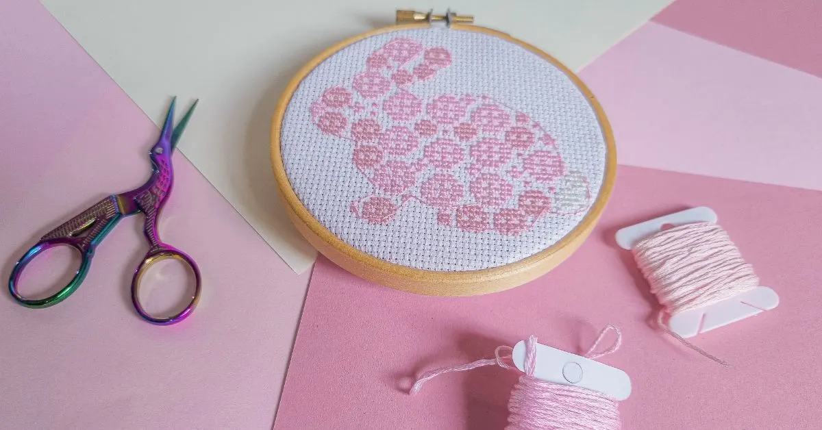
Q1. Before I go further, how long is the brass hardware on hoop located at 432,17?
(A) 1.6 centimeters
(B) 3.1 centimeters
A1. (B) 3.1 centimeters

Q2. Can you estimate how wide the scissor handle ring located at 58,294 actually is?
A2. 2.0 centimeters

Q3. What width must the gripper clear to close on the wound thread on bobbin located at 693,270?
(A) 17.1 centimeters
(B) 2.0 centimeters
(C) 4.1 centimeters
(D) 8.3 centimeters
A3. (C) 4.1 centimeters

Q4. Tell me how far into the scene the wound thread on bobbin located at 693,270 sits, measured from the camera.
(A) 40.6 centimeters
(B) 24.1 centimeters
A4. (B) 24.1 centimeters

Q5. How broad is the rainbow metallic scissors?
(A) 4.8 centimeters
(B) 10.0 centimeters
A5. (A) 4.8 centimeters

